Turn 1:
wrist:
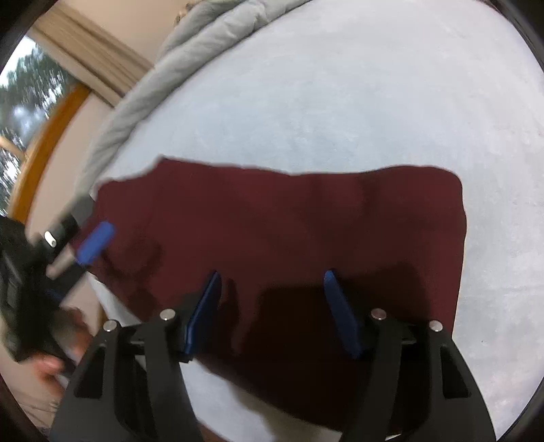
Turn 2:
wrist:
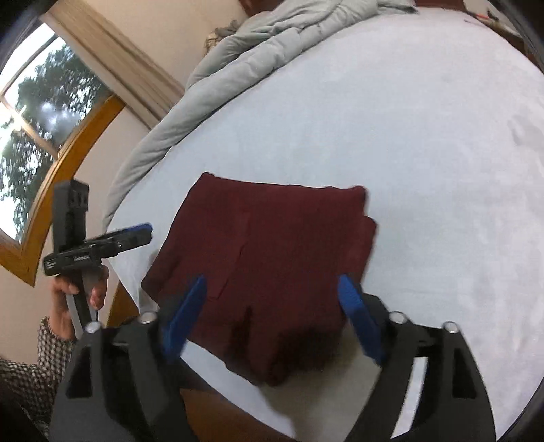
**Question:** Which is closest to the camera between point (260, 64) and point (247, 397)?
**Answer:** Point (247, 397) sits closer.

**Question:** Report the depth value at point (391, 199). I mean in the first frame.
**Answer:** It's roughly 0.114 m from the lens.

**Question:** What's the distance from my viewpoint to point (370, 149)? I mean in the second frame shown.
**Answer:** 0.279 m, roughly.

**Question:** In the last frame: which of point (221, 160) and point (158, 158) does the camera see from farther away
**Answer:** Point (158, 158), it's more distant.

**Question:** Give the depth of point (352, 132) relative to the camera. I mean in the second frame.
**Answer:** It's about 0.314 m away.

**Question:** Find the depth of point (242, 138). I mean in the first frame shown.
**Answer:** Estimated at 0.258 m.

